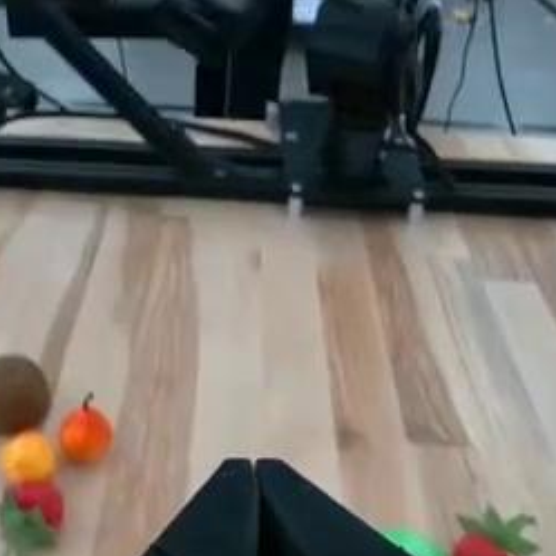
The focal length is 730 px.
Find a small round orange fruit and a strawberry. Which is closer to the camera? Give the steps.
Small round orange fruit: pixel (88, 432), depth ≈ 41.1 cm
Strawberry: pixel (30, 507), depth ≈ 36.6 cm
Compare the depths: 36.6 < 41.1
Answer: strawberry
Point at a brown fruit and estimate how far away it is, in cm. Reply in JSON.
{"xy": [10, 382], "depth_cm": 43.0}
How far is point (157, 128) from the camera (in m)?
0.624
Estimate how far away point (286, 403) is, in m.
0.466
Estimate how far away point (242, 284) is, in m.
0.565
